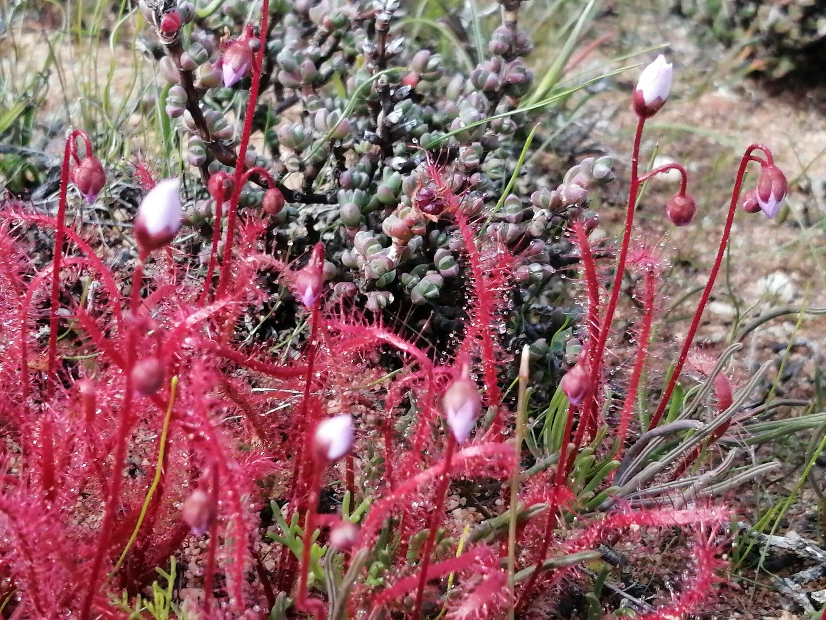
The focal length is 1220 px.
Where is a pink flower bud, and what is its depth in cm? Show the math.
Position in the image: (159, 216)
Endpoints: (145, 253), (172, 179)
Size in the image = sqrt((172 - 145)^2 + (253 - 179)^2) = 79 px
True size ≈ 1.1 cm
Depth = focal length * true size / size in the image = 1220 * 1.1 / 79 = 17.0 cm
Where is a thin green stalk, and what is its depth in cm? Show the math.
Position in the image: (157, 474)
Endpoints: (114, 573), (177, 378)
Size in the image = sqrt((177 - 114)^2 + (573 - 378)^2) = 205 px
True size ≈ 3.3 cm
Depth = focal length * true size / size in the image = 1220 * 3.3 / 205 = 19.6 cm
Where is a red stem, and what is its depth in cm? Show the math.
Position in the image: (616, 280)
Endpoints: (574, 449), (643, 119)
Size in the image = sqrt((643 - 574)^2 + (449 - 119)^2) = 337 px
True size ≈ 6.2 cm
Depth = focal length * true size / size in the image = 1220 * 6.2 / 337 = 22.4 cm
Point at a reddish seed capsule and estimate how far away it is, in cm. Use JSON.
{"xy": [198, 512], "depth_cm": 17.5}
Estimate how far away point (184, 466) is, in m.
0.23
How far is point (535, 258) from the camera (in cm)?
30.0
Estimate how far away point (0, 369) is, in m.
0.24
